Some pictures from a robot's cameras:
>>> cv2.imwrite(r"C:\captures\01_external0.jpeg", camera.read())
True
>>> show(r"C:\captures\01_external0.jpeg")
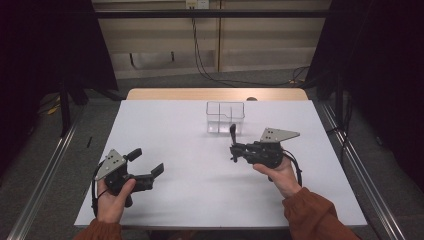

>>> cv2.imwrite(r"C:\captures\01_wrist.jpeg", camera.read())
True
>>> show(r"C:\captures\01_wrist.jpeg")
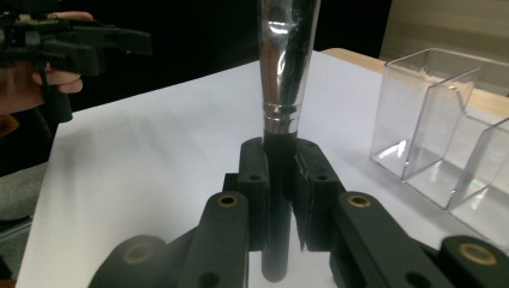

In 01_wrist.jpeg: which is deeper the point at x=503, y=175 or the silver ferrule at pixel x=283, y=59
the point at x=503, y=175
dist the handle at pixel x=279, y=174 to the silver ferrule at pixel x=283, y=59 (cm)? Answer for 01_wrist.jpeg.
3.7 centimetres
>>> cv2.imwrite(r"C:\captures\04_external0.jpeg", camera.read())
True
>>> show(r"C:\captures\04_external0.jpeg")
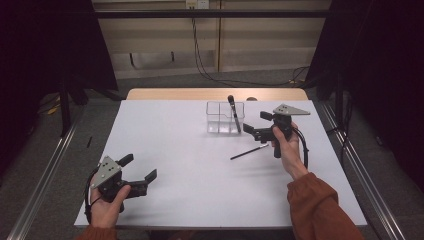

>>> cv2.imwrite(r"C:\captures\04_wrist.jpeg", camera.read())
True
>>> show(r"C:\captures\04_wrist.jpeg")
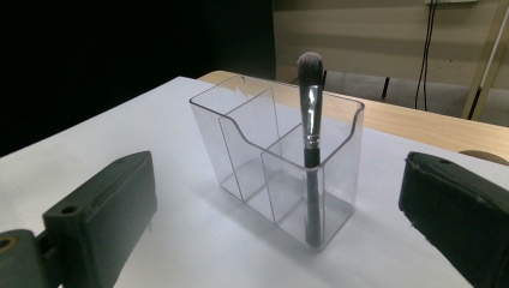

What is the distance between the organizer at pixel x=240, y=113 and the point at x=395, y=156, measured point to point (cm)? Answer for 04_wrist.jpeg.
16.8 centimetres
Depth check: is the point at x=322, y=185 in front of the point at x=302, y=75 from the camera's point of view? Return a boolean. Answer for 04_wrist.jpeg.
true
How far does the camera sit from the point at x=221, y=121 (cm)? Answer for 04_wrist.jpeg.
19.3 centimetres
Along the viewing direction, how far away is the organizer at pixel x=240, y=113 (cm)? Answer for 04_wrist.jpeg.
20.8 centimetres
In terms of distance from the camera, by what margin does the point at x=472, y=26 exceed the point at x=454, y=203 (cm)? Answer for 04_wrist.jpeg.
93.4 centimetres
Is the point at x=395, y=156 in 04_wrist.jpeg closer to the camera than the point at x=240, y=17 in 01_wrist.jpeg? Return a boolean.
true
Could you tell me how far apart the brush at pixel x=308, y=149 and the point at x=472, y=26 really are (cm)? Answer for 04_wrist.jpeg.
122.7 centimetres
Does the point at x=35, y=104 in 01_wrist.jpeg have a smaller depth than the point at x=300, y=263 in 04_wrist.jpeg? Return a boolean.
false
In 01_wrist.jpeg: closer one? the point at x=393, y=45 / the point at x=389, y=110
the point at x=389, y=110
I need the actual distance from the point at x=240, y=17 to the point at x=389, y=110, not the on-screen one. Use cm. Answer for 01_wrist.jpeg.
75.1 centimetres
